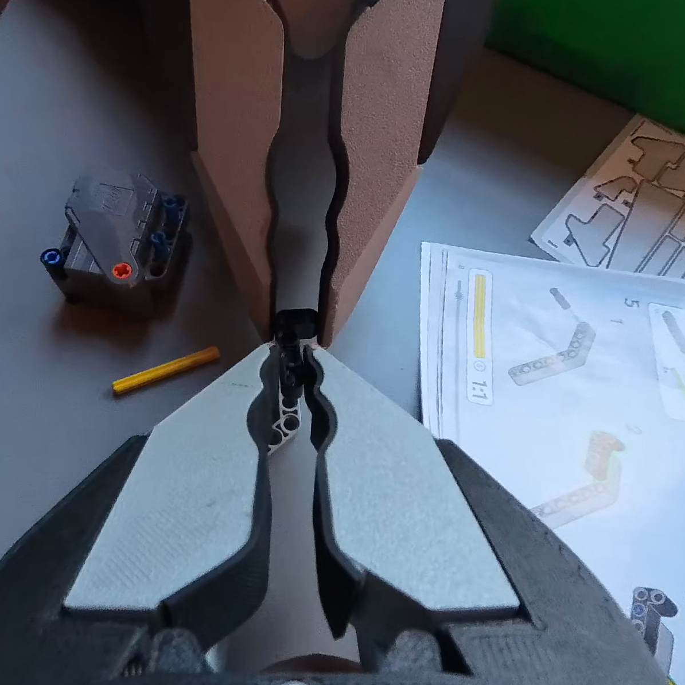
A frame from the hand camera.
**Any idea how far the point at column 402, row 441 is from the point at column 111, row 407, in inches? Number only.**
4.4

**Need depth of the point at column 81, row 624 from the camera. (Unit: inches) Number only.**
2.1

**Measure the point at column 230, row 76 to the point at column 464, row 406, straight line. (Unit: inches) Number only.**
5.1

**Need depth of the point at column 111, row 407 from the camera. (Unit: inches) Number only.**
6.0

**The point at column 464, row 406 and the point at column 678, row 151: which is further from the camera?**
point at column 678, row 151

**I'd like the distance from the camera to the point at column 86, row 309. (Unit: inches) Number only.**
6.6

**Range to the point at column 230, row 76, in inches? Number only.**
5.2

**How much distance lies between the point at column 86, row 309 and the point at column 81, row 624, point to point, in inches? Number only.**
5.5

